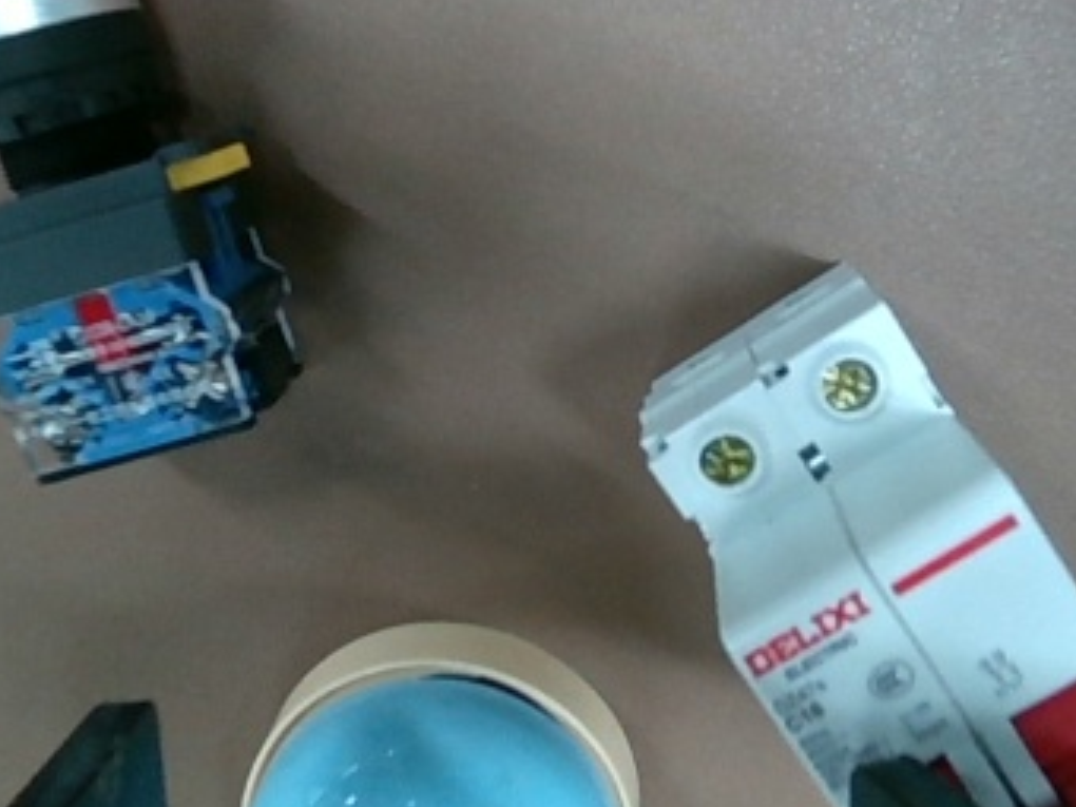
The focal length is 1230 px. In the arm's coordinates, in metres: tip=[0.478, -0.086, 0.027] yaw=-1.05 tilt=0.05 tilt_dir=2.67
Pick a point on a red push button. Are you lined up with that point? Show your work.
Red push button: pixel (55, 188)
Spot straight below the gripper: (543, 608)
Gap right in the image ~ -0.062 m
Gap up in the image ~ 0.071 m
Image right, in the arm's axes = (cos(yaw), sin(yaw)) = (cos(-1.05), sin(-1.05)) = (0.498, -0.867)
Image up, in the arm's axes = (-sin(yaw), cos(yaw)) = (0.867, 0.498)
Move = gap right * image right + gap up * image up = -0.062 * (0.498, -0.867) + 0.071 * (0.867, 0.498) = (0.031, 0.089) m
Goal = tip + move = (0.478, -0.086) + (0.031, 0.089) = (0.509, 0.003) m
Distance to move = sqrt(0.031**2 + 0.089**2) = 0.094 m
Lined up (within 0.02 m)? 0.094 >= 0.02, so no
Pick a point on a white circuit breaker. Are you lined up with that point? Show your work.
White circuit breaker: pixel (932, 599)
Spot straight below the gripper: (543, 608)
Gap right in the image ~ 0.047 m
Gap up in the image ~ 0.030 m
Image right, in the arm's axes = (cos(yaw), sin(yaw)) = (cos(-1.05), sin(-1.05)) = (0.498, -0.867)
Image up, in the arm's axes = (-sin(yaw), cos(yaw)) = (0.867, 0.498)
Move = gap right * image right + gap up * image up = 0.047 * (0.498, -0.867) + 0.030 * (0.867, 0.498) = (0.049, -0.026) m
Goal = tip + move = (0.478, -0.086) + (0.049, -0.026) = (0.527, -0.112) m
Distance to move = sqrt(0.049**2 + (-0.026)**2) = 0.055 m
Lined up (within 0.02 m)? 0.055 >= 0.02, so no
